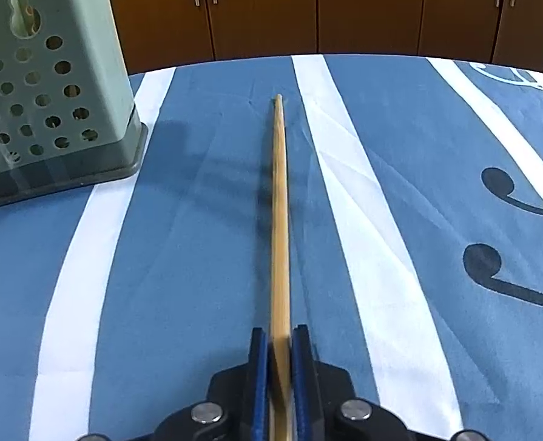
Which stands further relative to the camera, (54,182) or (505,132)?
(505,132)

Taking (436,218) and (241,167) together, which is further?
(241,167)

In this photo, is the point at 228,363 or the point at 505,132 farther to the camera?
the point at 505,132

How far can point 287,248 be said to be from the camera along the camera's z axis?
6.08 inches

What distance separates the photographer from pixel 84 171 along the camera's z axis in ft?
0.65

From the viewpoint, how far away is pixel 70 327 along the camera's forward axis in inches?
5.36

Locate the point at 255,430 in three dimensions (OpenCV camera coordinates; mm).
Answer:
(-4, 45, 72)

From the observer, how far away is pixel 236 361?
12.4 cm

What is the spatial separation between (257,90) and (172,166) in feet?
0.33

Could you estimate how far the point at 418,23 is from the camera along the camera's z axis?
121.9 cm

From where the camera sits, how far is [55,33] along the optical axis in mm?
136

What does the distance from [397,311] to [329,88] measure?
0.19 meters

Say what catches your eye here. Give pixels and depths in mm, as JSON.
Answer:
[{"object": "utensil holder", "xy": [26, 97], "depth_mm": 156}]

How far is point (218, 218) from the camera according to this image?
0.17 metres

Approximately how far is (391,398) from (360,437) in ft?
0.17

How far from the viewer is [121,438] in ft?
0.34

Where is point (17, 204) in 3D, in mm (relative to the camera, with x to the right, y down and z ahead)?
(-162, -14, 199)

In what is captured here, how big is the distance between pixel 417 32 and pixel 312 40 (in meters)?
0.42
